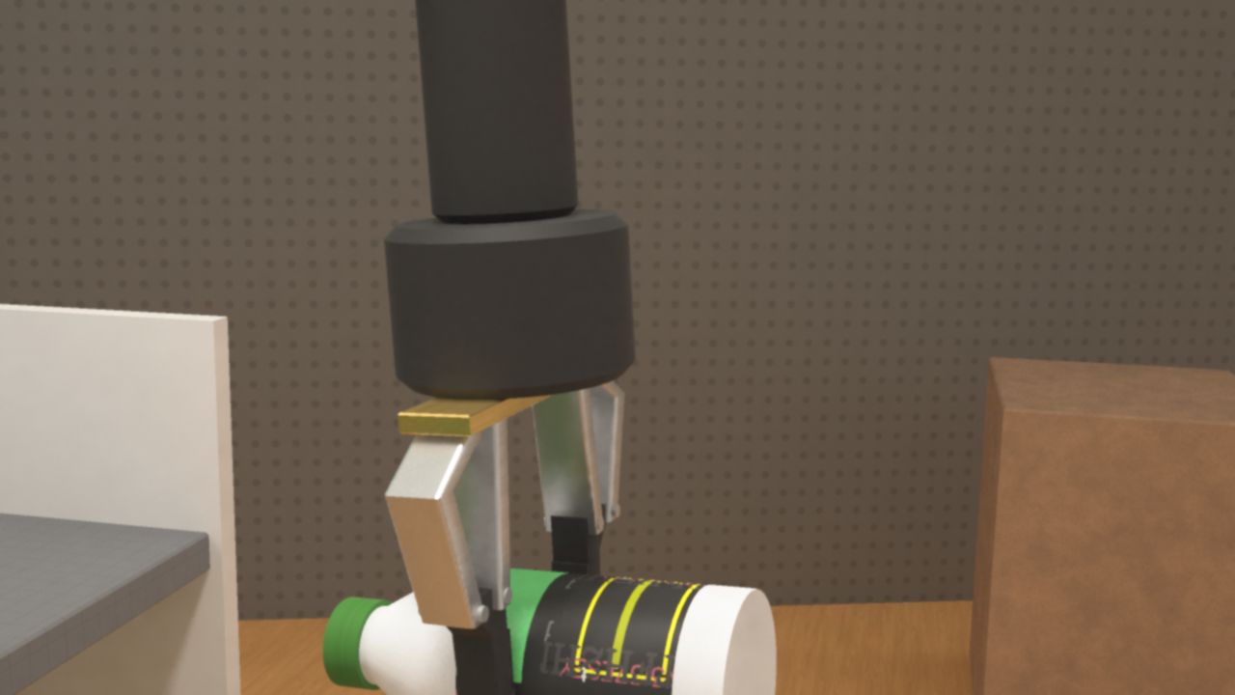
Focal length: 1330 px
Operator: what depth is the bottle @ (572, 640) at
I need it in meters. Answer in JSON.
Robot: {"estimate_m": 0.40}
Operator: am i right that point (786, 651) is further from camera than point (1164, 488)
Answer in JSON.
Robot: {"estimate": true}
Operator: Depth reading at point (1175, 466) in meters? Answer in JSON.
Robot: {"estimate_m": 2.23}
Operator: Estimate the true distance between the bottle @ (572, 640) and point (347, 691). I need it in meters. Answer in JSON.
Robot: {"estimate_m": 2.38}
